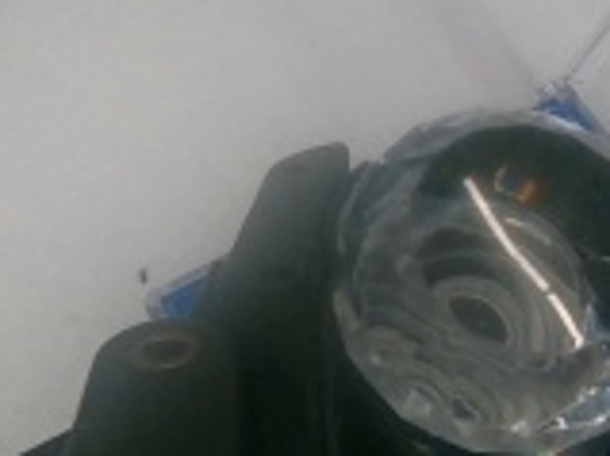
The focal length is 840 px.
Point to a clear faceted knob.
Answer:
(504, 270)

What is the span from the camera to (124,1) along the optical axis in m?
0.187

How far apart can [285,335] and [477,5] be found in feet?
0.418

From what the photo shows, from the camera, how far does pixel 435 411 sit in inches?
3.15

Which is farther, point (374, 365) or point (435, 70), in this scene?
point (435, 70)

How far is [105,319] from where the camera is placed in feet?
0.521

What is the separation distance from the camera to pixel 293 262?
8.1 centimetres

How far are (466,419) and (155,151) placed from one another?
10.8 centimetres

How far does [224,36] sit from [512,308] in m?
0.118

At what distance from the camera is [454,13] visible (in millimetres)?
182

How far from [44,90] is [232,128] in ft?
0.131

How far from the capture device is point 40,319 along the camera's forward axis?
160mm

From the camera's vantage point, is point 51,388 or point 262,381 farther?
point 51,388

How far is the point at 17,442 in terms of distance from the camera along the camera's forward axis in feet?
0.495

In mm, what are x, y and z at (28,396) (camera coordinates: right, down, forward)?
(-47, 29, 154)

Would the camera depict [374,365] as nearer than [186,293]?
Yes

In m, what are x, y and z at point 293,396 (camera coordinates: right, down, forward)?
(-0.001, 0.016, 0.079)

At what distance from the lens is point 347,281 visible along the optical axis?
3.39 inches
